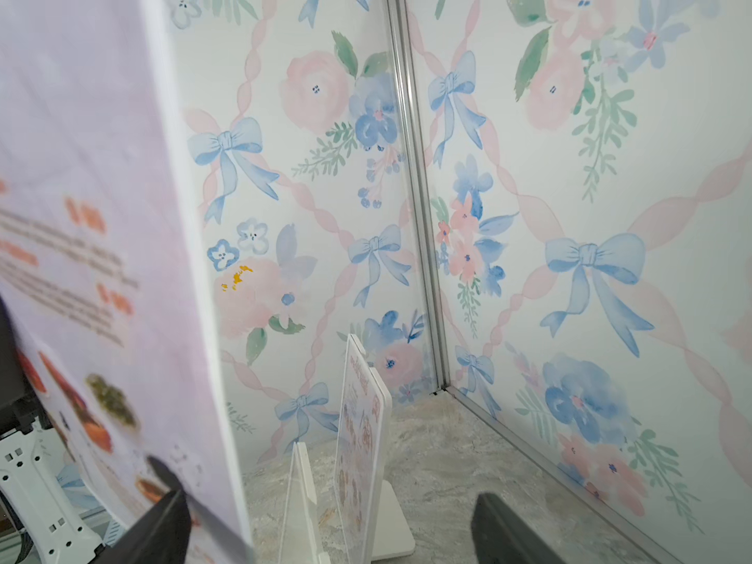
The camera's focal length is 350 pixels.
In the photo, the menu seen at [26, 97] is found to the left of the gripper.
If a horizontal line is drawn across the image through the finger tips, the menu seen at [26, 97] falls above it.
